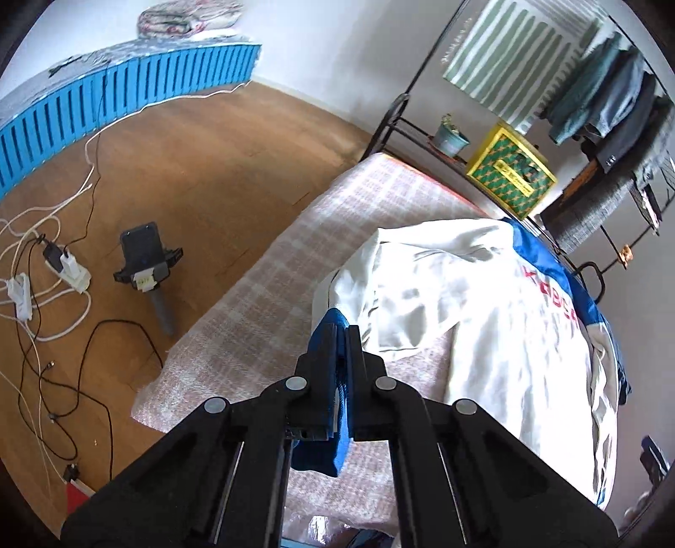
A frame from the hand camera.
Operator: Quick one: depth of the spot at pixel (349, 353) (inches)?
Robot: 3.8
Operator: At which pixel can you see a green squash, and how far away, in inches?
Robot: No green squash visible.
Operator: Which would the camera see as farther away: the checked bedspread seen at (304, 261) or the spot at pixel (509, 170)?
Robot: spot at pixel (509, 170)
